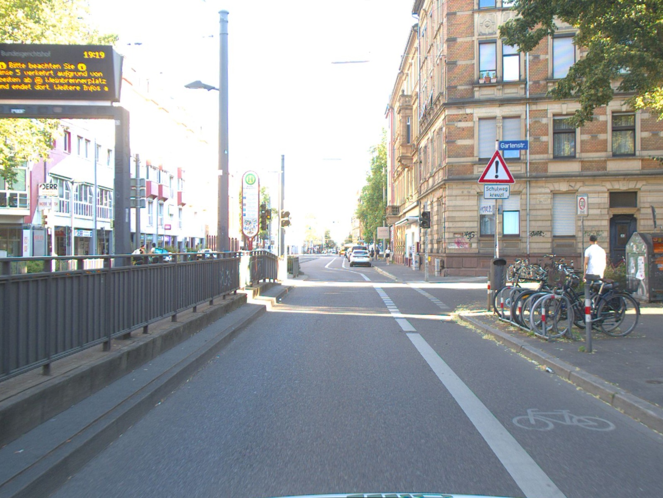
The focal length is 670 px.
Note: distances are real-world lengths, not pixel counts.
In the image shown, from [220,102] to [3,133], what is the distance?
71.6ft

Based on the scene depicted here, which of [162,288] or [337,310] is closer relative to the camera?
[162,288]

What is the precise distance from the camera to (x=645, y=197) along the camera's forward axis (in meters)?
31.4

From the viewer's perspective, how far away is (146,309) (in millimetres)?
8491

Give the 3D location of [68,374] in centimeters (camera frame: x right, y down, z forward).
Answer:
(-225, 103, 586)

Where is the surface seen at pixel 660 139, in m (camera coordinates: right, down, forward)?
(15.67, -4.97, 31.16)

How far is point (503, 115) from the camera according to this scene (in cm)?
3322

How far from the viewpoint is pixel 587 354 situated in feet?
29.6

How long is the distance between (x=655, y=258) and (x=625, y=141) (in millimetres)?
16788

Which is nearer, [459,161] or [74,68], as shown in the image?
[74,68]

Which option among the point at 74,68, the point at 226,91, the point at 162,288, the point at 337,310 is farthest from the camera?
the point at 337,310

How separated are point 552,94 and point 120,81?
52.6 ft

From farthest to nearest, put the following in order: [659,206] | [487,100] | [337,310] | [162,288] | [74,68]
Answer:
[487,100] → [659,206] → [337,310] → [162,288] → [74,68]

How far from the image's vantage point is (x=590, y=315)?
10.9 m

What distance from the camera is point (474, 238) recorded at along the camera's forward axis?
33.7 metres

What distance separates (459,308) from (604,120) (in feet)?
60.7

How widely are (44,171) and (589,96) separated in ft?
120

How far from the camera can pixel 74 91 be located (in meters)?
7.97

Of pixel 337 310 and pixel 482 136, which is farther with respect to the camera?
pixel 482 136

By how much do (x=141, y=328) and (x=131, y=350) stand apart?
0.81 meters

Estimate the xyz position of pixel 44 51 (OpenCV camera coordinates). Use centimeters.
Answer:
(-331, -218, 791)

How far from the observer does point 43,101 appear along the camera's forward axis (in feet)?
26.3

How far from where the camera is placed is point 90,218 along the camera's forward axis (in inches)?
2066
